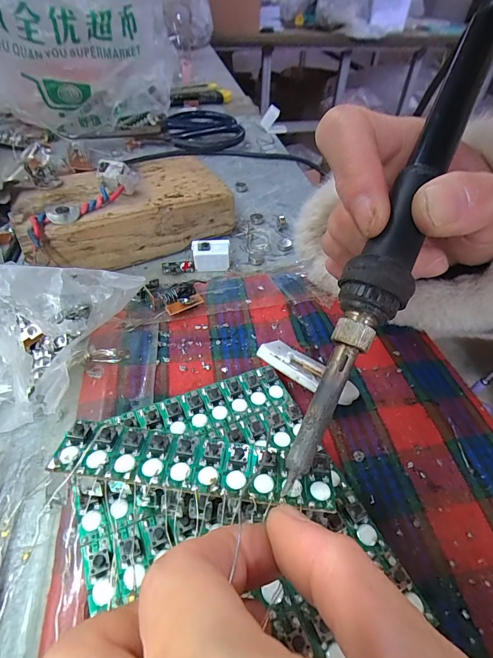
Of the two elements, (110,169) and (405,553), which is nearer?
(405,553)

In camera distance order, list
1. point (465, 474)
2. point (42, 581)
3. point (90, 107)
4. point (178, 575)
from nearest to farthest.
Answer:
point (178, 575)
point (42, 581)
point (465, 474)
point (90, 107)

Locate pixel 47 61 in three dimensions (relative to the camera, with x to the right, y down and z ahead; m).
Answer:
(-0.183, -0.246, 0.330)

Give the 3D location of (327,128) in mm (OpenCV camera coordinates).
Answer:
(28, -71, 127)

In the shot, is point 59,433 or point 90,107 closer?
point 59,433

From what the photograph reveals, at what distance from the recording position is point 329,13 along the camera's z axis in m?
1.349

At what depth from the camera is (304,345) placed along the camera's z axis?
203 millimetres

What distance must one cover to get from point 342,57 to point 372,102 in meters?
0.378

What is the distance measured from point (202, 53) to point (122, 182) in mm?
783

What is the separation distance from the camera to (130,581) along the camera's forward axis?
0.370 ft

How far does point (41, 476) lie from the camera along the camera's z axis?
0.152 meters

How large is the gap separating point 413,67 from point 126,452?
1.971 m

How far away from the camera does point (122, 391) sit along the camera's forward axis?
7.02 inches

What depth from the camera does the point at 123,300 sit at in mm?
184

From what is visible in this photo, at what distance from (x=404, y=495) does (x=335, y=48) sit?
1.850 m

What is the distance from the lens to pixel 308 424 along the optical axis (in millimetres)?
116

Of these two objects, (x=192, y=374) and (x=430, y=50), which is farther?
(x=430, y=50)

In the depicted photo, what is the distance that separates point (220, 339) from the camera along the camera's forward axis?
0.206m

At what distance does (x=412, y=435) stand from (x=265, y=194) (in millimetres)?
261

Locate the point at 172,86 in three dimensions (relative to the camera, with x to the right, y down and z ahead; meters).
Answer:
(-0.107, -0.352, 0.521)

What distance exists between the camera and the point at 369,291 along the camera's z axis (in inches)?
4.47

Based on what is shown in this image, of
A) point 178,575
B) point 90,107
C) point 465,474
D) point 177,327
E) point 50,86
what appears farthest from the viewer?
point 90,107

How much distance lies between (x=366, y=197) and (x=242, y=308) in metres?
0.118
